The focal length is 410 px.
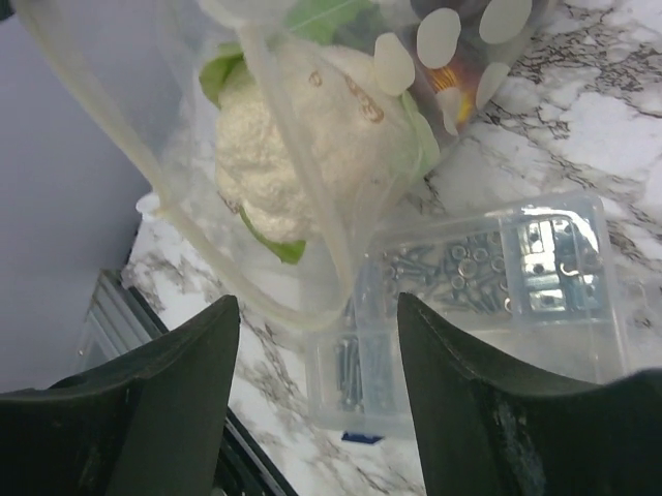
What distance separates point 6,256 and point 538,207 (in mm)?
606

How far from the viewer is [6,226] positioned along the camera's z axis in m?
0.50

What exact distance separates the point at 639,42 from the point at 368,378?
0.899ft

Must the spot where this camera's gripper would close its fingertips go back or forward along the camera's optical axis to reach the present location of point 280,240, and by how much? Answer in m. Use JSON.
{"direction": "forward", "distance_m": 0.072}

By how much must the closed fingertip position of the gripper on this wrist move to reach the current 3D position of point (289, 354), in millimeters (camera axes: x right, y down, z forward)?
(-35, 77, 224)

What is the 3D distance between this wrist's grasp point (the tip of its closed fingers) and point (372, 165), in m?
0.08

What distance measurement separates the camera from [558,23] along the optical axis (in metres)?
0.26

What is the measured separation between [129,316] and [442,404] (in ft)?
1.83

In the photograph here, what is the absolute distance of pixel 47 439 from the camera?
0.05 m

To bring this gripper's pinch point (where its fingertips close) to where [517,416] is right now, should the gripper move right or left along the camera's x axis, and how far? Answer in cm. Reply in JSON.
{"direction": "right", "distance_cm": 3.0}

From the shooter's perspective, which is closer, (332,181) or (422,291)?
(332,181)

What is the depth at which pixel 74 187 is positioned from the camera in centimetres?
52.7

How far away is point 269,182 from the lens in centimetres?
19.1

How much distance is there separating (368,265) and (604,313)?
0.520 feet

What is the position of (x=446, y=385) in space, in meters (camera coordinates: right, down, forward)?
(0.024, 0.029, 0.087)

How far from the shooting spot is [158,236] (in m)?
0.52

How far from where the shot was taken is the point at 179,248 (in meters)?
0.49

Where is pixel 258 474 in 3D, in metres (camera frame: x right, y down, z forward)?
(-0.072, 0.213, 0.381)

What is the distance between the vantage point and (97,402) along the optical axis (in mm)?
61

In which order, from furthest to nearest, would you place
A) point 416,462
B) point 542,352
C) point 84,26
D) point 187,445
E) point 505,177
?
point 84,26
point 416,462
point 505,177
point 542,352
point 187,445

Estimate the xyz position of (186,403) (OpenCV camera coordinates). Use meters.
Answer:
(-0.035, 0.036, 0.096)

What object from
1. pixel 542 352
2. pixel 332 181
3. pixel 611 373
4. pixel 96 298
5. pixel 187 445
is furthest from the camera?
pixel 96 298

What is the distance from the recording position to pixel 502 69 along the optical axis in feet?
0.85

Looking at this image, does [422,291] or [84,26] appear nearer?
[422,291]

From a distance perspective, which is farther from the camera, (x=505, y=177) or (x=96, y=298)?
(x=96, y=298)

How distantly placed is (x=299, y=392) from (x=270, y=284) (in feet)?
0.34

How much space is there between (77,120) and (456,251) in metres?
0.48
